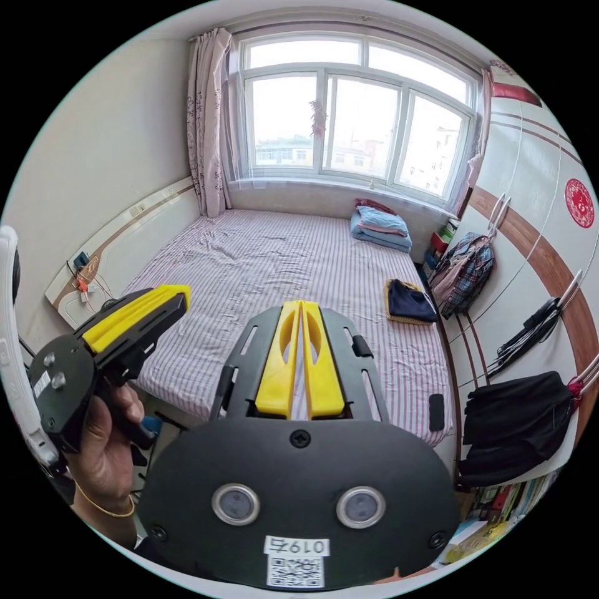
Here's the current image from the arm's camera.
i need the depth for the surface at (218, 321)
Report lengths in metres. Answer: 0.92m
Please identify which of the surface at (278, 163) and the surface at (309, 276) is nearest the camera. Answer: the surface at (309, 276)
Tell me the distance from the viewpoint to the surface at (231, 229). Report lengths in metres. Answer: 1.54m
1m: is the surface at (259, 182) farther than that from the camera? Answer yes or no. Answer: yes
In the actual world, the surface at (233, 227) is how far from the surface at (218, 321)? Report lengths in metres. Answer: 1.09m
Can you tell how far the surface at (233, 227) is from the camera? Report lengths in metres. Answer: 1.57m
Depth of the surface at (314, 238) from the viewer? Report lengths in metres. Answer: 1.47m
